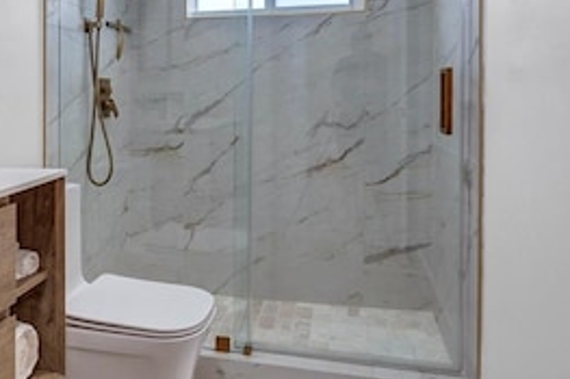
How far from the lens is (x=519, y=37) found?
1.71m

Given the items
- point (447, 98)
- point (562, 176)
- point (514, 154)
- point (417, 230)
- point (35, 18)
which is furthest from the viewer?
point (417, 230)

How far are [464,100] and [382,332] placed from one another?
1121 mm

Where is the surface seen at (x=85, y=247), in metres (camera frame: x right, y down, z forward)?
(-0.86, 0.25, 2.53)

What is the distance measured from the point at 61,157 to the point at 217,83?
2.79 feet

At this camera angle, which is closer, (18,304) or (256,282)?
(18,304)

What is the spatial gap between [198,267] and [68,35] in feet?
4.13

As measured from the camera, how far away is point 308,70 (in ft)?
9.79

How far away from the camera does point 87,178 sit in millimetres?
2613

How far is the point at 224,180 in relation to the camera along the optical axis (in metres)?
2.91

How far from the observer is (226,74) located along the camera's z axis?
112 inches

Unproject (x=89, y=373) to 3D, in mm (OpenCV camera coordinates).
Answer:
(-632, 581, 1950)

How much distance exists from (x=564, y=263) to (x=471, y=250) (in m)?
0.90

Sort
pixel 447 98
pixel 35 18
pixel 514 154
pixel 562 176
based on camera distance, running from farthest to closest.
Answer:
pixel 447 98 > pixel 35 18 > pixel 514 154 > pixel 562 176

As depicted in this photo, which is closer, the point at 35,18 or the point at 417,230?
the point at 35,18

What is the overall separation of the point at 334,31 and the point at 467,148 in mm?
939

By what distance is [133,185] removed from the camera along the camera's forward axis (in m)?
2.89

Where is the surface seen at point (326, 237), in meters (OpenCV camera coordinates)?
(0.18, 0.22, 3.14)

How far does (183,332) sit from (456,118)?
1351 millimetres

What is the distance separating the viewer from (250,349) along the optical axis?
2.59 m

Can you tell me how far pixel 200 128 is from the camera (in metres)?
2.89

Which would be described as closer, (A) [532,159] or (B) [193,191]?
(A) [532,159]

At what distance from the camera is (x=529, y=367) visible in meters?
1.74
